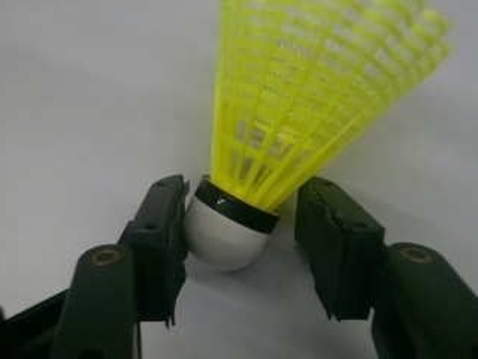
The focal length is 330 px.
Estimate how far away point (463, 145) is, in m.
0.111
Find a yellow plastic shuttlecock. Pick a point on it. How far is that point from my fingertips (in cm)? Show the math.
Where the fingertips would meet: at (240, 198), depth: about 11.2 cm
Yellow plastic shuttlecock: at (321, 59), depth: about 6.7 cm
Ahead = object depth - fingertip depth = 6.7 - 11.2 = -4.5 cm
Right of the fingertips: about 1.3 cm
Down from the fingertips: about -3.2 cm
Straight-line distance = sqrt(ahead^2 + right^2 + down^2) = sqrt((-4.5)^2 + 1.3^2 + (-3.2)^2) = 5.7 cm
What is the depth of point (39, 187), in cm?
12.5
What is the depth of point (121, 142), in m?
0.125
